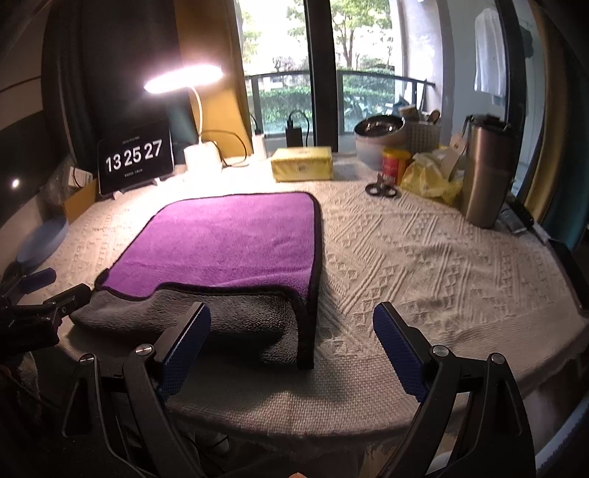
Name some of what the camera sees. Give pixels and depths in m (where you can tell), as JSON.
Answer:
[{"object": "steel tumbler", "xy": [486, 169]}, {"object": "red tin", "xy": [395, 166], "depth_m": 0.380}]

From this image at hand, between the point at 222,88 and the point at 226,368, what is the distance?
55.8 centimetres

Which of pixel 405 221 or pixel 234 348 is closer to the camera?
pixel 234 348

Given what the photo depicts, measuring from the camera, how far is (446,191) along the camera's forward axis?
0.309 m

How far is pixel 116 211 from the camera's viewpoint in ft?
1.389

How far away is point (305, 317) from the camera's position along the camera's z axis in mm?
167

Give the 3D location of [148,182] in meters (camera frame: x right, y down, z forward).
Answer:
(-0.406, -0.164, 0.536)

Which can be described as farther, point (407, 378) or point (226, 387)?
point (226, 387)

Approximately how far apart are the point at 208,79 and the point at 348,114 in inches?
76.48

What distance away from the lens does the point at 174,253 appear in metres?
0.279

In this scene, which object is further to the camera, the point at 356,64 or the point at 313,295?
the point at 356,64

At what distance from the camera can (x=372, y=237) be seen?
10.99 inches

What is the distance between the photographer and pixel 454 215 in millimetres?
299

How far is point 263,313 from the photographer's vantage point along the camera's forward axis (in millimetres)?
175

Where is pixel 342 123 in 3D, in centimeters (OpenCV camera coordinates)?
(50.6, -115.5, 199.2)

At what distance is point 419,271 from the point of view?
220 millimetres

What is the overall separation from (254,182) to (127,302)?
34.5cm

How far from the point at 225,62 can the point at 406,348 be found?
0.593m
